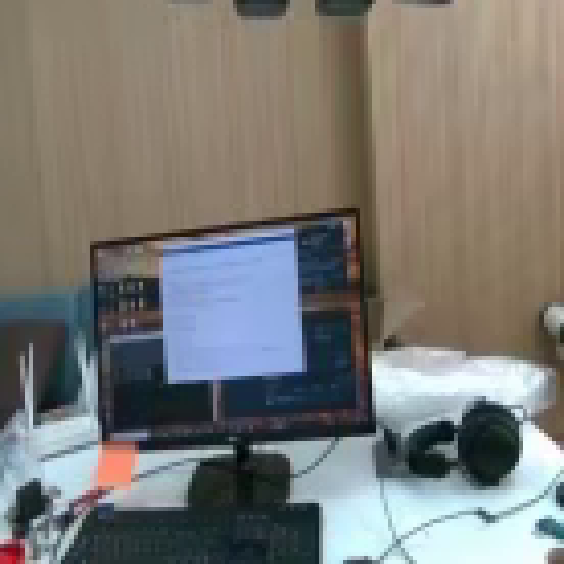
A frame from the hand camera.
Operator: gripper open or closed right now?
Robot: I can't tell for sure, since only some dark tips show at the top edge of the frame.
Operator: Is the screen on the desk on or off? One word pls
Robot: On
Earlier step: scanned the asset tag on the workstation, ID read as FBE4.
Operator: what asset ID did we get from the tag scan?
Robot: FBE4
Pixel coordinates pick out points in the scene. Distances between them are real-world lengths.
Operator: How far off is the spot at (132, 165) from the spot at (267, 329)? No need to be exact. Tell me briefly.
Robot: Straight line: 1.8 metres.
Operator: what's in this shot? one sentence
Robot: A cluttered white desk with a lit monitor, a black keyboard, black headphones, an orange sticky note and some clear plastic wrap, in front of wood-grain panels.
